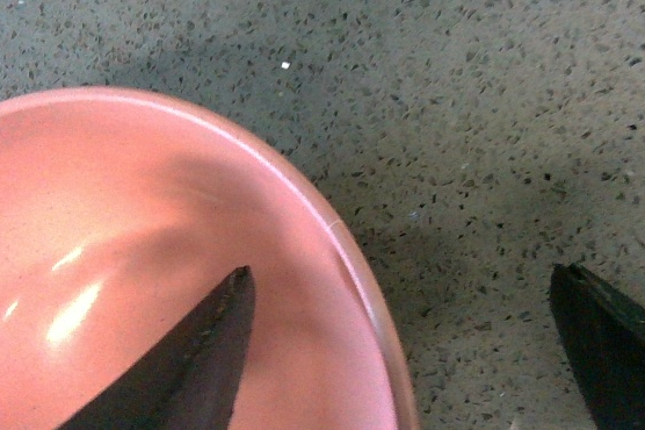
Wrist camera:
Does the shallow pink plate @ [123, 199] appear on the left or right relative to the tool tip?
left
How far is the shallow pink plate @ [123, 199] beyond where the jaws currently end, along the gripper axis (cm)? Just the number.
2.9
